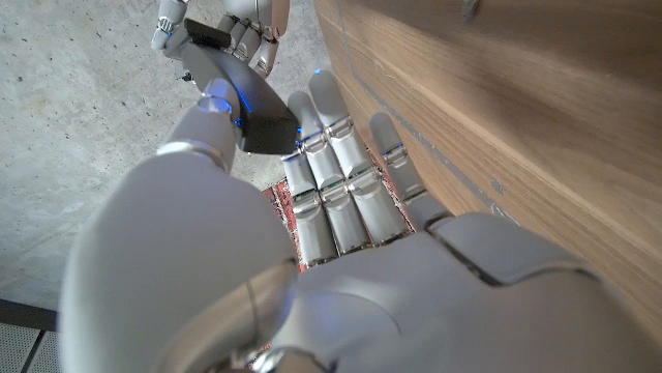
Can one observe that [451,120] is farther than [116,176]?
No

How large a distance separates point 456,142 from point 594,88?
0.145m

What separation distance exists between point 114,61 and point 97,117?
0.163m

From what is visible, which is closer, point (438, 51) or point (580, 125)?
point (580, 125)

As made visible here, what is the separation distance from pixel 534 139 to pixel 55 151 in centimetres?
105.2

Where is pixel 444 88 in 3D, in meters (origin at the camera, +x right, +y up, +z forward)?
(0.130, 0.105, 0.254)

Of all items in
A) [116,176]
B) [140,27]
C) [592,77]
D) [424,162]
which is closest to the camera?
[592,77]

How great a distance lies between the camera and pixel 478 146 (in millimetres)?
241

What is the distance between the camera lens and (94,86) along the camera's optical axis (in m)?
0.594

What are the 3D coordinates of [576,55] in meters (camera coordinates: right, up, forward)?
(0.141, 0.071, 0.130)

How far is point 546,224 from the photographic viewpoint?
200mm

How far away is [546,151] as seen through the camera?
17.1 centimetres

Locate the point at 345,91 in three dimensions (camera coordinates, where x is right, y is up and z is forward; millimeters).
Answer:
(61, 283, 703)

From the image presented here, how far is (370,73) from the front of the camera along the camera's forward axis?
443 millimetres

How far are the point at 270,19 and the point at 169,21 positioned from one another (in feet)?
0.370

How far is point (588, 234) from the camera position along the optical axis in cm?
16.8

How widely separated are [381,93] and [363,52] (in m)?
0.077

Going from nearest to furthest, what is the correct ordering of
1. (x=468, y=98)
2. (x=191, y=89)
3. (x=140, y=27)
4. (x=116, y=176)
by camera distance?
(x=468, y=98) → (x=140, y=27) → (x=191, y=89) → (x=116, y=176)

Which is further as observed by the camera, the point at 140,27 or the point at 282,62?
the point at 282,62

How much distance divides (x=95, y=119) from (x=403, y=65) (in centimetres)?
81.3

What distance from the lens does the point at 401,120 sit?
400mm

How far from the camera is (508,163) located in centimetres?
21.3

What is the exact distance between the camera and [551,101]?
0.153 m
